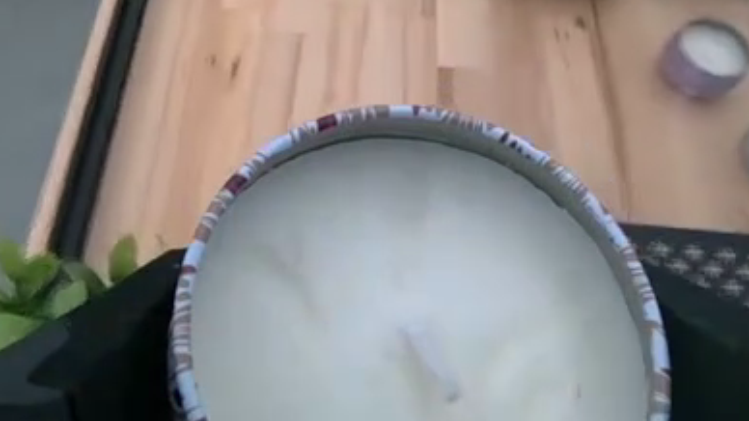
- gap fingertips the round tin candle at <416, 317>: 1.0 in
